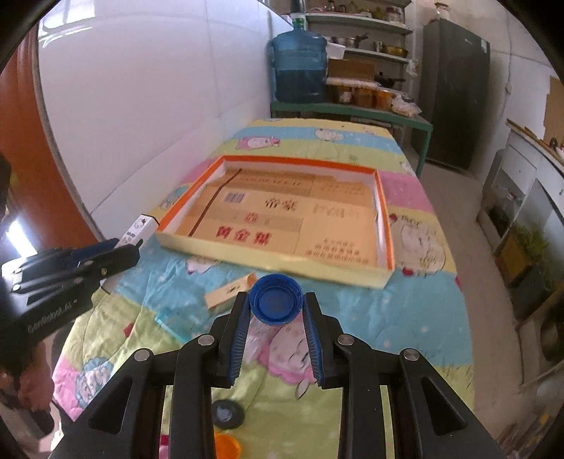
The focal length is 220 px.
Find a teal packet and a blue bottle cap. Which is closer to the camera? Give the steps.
Teal packet: at (173, 320), depth ≈ 19.8 cm
Blue bottle cap: at (276, 300), depth ≈ 12.5 cm
Depths: 12.5 < 19.8
Closer: blue bottle cap
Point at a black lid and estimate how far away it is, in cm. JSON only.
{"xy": [227, 415], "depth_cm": 13.3}
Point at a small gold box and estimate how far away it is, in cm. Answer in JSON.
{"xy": [229, 291], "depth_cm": 21.4}
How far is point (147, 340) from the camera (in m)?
0.189
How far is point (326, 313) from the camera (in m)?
0.208
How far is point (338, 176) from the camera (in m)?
0.376
